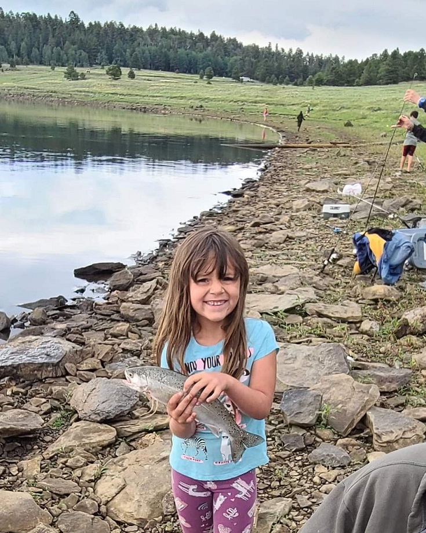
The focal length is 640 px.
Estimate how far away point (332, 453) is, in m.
4.184
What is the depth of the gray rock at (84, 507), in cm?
380.1
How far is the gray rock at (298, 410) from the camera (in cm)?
466.0
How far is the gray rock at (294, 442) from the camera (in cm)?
439.5
